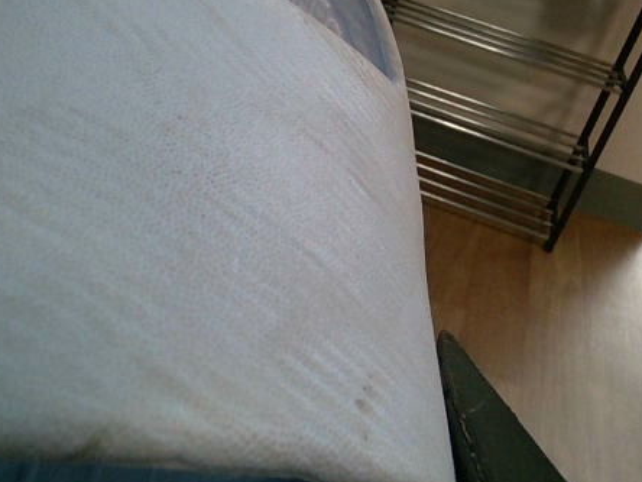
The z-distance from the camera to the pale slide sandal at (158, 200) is 0.06 m.
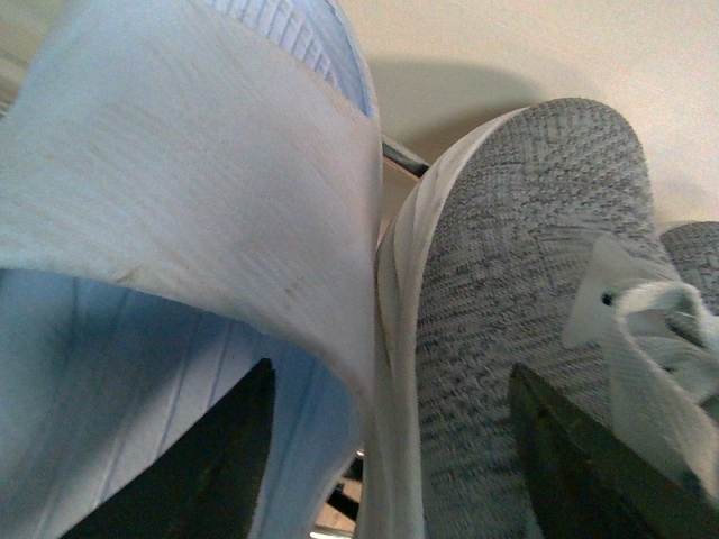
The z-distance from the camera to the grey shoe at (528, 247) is 0.12 m.
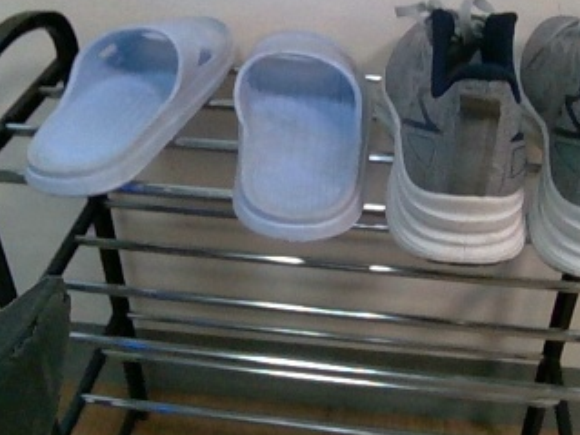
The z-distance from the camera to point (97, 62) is 0.49 m.
